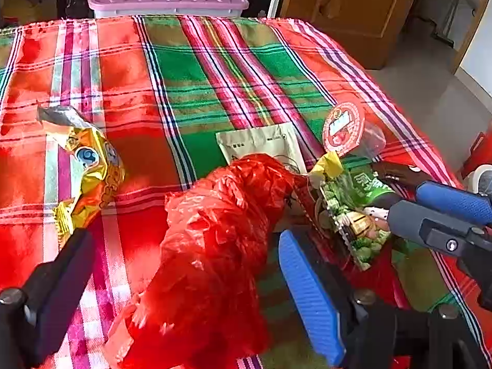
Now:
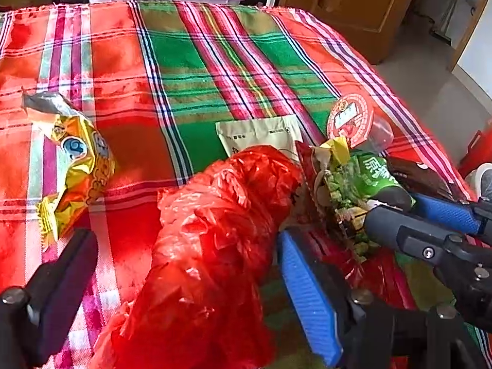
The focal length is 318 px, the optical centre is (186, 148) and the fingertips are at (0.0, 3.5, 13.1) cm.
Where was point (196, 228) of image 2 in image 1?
[199, 226]
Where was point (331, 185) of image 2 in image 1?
[327, 193]
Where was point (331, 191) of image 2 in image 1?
[327, 198]
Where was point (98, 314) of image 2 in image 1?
[111, 306]
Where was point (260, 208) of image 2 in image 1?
[256, 209]
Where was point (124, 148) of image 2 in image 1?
[133, 157]
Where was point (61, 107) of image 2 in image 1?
[74, 119]
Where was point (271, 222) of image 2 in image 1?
[266, 222]
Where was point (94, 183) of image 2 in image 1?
[107, 189]
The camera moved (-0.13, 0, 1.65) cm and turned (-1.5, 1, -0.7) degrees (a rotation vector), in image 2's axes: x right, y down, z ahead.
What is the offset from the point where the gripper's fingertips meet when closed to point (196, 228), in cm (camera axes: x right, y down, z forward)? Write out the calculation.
Match in image 1: (199, 226)
Lens distortion: small
With the camera's turn undone = (199, 226) rotated by (1.5, -1, 0.7) degrees = (192, 217)
Parallax in y = 217 - 228 = -11 px
Pixels from centre = 217 - 148 = 69 px
Depth = (focal length * move down - pixels from centre * move ahead) / parallax = (318 * 0 - 69 * 1.65) / (-11) = (0 - 113.85) / (-11) = -113.85 / (-11) = 10.3 cm
Right of the camera = (x - centre x) * depth / focal length = (196 - 186) * 10.3 / 318 = 0.3 cm
Down from the camera = (y - centre y) * depth / focal length = (228 - 148) * 10.3 / 318 = 2.6 cm
Offset = (right, down, depth) - fingertips = (0.3, 2.6, 10.3) - (0.0, 3.5, 13.1) = (0.3, -0.9, -2.8) cm
Between the fingers? maybe
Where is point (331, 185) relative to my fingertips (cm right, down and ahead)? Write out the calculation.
Match in image 1: (327, 193)
Lens distortion: too large to triangulate
Depth by eye ≈ 15.0 cm
Right of the camera ≈ 7.5 cm
Down from the camera ≈ 1.9 cm
Offset = (right, down, depth) - fingertips = (7.5, 1.9, 15.0) - (0.0, 3.5, 13.1) = (7.5, -1.6, 1.9) cm
Between the fingers? no
